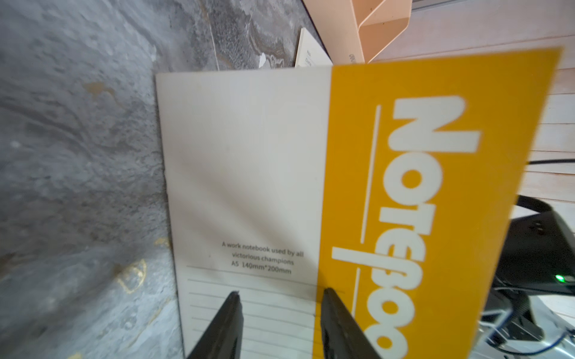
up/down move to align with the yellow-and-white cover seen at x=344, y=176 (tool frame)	56 millimetres up
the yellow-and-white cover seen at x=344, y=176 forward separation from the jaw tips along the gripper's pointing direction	8 millimetres
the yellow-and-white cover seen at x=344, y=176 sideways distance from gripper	24 millimetres to the right
